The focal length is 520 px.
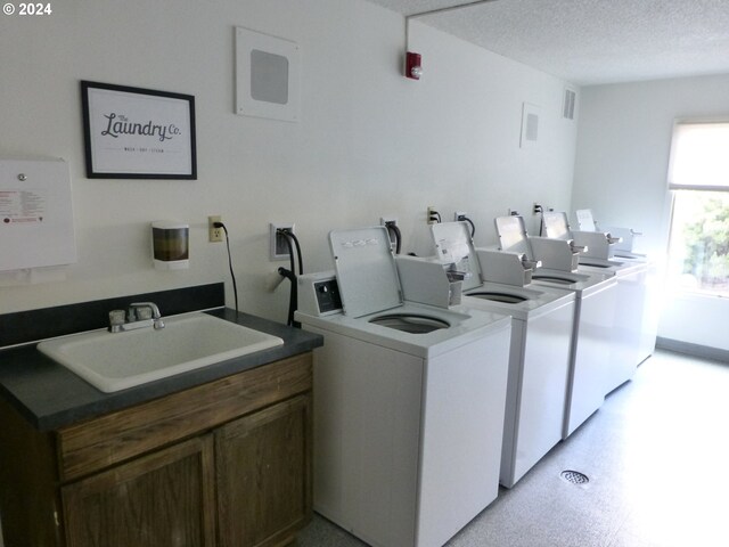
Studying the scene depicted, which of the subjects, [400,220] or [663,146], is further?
[663,146]

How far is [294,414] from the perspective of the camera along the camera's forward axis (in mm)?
1938

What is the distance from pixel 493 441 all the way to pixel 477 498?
0.86 feet

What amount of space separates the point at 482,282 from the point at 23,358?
7.78 feet

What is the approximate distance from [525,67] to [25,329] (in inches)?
153

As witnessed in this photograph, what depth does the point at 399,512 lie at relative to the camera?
2.04 m

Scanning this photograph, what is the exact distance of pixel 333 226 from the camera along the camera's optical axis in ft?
9.02

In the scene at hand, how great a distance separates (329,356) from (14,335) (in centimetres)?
113

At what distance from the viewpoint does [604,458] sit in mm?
2947

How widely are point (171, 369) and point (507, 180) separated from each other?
3298mm

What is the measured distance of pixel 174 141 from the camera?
6.71 feet

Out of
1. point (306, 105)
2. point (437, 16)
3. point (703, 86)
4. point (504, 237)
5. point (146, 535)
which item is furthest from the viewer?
point (703, 86)

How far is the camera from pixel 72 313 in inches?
72.5

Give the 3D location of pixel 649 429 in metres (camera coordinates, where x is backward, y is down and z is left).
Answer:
(-3.31, 0.99, -1.82)

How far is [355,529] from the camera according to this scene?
2.22m

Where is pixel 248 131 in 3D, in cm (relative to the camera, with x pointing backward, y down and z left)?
(-229, -63, 51)

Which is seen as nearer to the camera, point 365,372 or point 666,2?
point 365,372

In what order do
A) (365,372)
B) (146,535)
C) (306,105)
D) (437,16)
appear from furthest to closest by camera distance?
(437,16), (306,105), (365,372), (146,535)

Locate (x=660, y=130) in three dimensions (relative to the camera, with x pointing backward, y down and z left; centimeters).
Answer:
(-469, -130, -268)

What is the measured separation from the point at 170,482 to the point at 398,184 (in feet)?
6.87

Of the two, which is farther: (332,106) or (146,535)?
(332,106)

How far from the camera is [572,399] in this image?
3025mm

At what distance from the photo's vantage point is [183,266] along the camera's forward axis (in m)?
2.04
